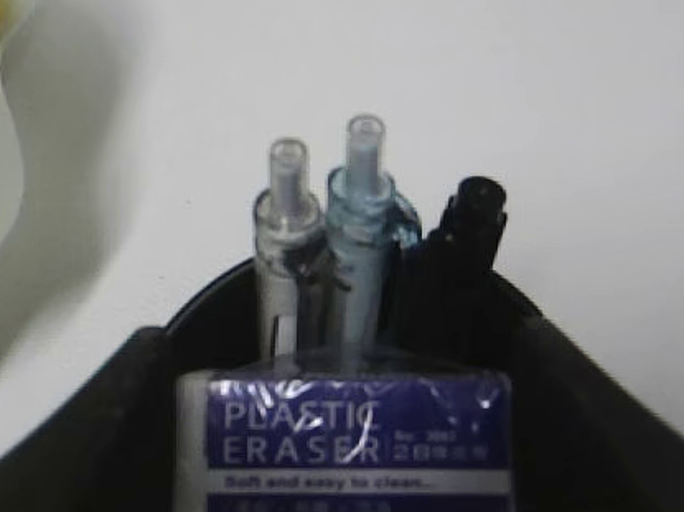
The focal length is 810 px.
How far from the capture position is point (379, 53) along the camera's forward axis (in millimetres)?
253

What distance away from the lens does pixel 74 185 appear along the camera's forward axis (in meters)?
0.241

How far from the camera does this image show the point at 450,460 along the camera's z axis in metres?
0.107

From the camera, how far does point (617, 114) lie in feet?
0.810

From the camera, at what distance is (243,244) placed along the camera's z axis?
23.9 cm

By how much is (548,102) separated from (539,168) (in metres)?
0.022

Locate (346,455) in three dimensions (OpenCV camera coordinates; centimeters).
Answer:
(0.1, 2.6, 10.7)

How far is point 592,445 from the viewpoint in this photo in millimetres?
86

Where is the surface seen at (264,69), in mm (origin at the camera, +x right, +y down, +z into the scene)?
(-24, -58, 252)

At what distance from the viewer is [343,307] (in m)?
0.132

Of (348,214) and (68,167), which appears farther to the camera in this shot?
(68,167)

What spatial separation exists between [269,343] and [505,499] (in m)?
0.048

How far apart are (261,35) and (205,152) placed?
0.043m

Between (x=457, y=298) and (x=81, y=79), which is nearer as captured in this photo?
(x=457, y=298)

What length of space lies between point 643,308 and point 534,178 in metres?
0.049

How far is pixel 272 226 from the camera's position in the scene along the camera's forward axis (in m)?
0.118

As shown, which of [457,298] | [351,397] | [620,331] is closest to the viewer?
[351,397]
